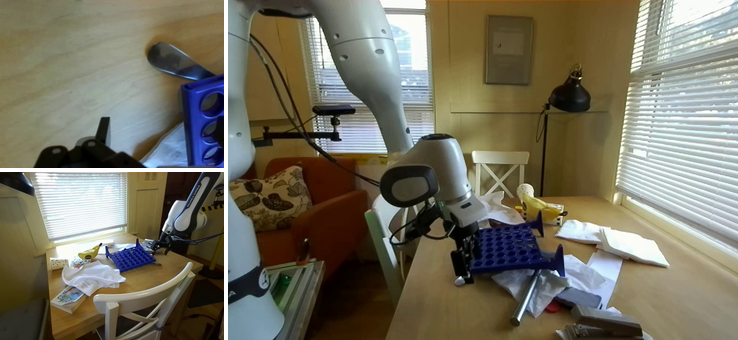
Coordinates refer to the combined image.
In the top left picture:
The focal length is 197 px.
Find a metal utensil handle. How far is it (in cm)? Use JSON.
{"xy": [174, 60], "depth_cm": 19.1}
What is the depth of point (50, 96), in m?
0.19
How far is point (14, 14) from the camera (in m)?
0.15
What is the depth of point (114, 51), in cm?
18.1
